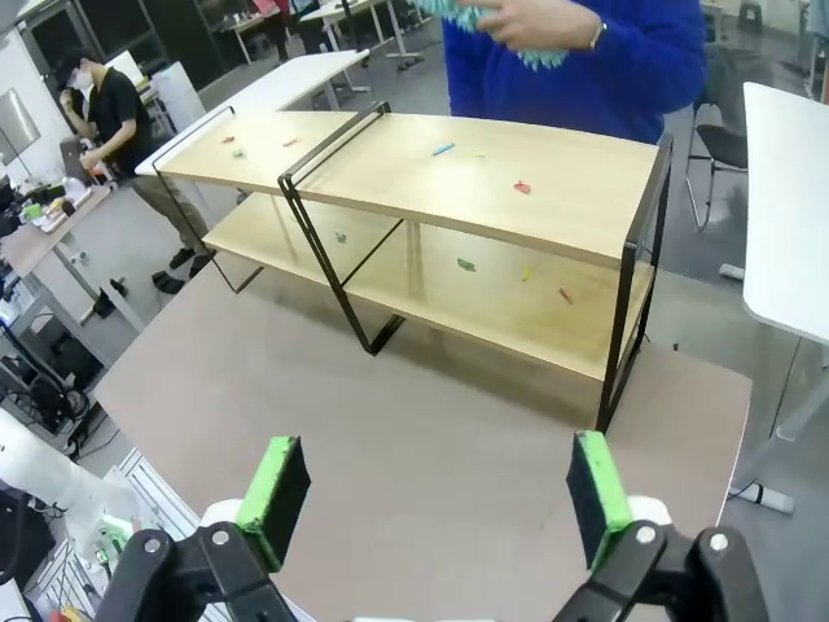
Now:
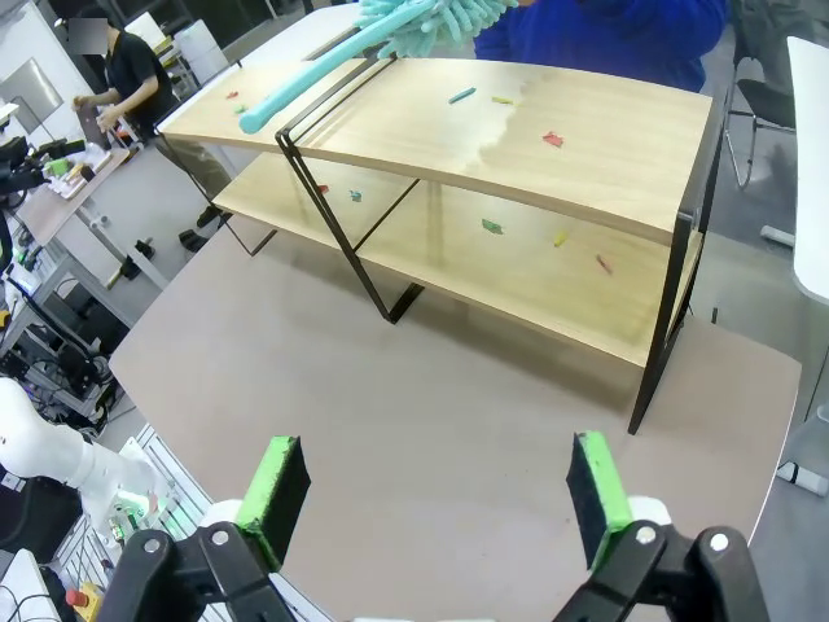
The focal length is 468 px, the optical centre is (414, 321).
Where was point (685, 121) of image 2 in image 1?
[634, 166]
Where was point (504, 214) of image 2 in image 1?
[476, 253]
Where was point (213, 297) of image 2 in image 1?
[198, 331]
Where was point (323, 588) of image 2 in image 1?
[312, 600]
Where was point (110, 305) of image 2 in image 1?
[85, 340]
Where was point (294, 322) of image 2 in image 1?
[279, 354]
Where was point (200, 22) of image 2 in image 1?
[177, 64]
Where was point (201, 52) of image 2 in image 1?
[177, 94]
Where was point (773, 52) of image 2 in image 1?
[732, 97]
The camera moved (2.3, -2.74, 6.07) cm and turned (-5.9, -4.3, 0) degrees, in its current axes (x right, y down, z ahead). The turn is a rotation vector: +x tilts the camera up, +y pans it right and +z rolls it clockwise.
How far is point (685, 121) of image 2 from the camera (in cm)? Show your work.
Same point in image 1: (634, 166)
Lens distortion: too large to triangulate
Depth ≈ 31.3 cm
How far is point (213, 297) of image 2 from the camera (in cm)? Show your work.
Same point in image 1: (198, 331)
Lens distortion: too large to triangulate
Depth ≈ 91.8 cm
